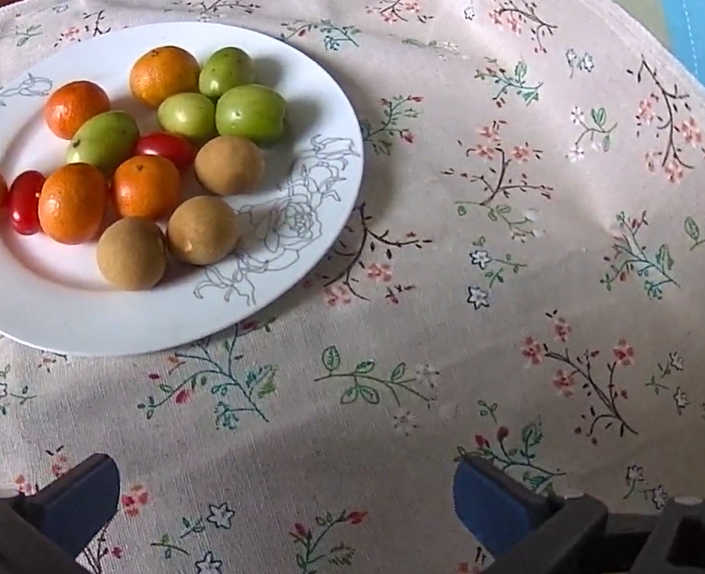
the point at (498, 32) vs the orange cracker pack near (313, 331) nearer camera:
not visible
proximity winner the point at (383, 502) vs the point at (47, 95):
the point at (383, 502)
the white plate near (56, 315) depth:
192 millimetres
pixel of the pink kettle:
not visible
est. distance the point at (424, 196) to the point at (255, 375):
113 millimetres
